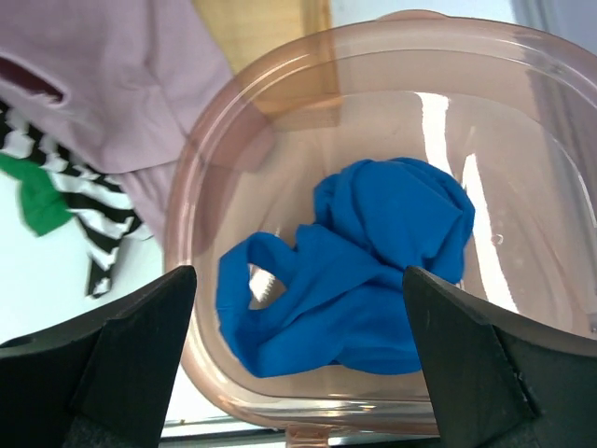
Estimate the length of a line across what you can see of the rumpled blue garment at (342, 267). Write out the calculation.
Real size ≈ 24.1 cm
Endpoints: (218, 270), (463, 265)
Size in pixels = √((463 - 218)² + (270 - 265)²) = 245 px
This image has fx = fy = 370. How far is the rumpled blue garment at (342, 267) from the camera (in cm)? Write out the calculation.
Depth = focal length × real size / size in pixels = 370 × 24.1 / 245 = 36.4 cm
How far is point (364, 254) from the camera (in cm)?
34.2
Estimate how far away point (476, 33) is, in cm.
31.0
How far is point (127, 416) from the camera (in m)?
0.09
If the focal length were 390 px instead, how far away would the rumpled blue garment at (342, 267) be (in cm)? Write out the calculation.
Depth = focal length × real size / size in pixels = 390 × 24.1 / 245 = 38.4 cm
